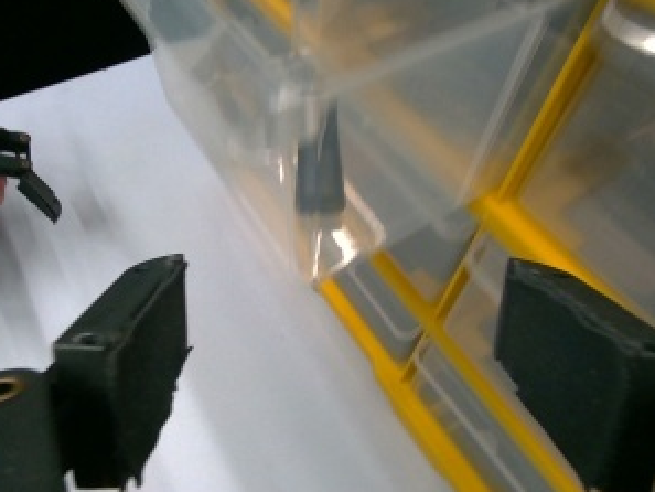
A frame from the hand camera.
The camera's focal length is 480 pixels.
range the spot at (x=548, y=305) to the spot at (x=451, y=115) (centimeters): 7.1
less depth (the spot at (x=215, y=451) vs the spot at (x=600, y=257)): spot at (x=600, y=257)
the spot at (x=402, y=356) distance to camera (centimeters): 32.7
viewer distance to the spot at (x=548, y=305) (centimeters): 8.7
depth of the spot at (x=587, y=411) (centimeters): 7.7
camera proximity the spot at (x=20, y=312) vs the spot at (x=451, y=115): spot at (x=451, y=115)
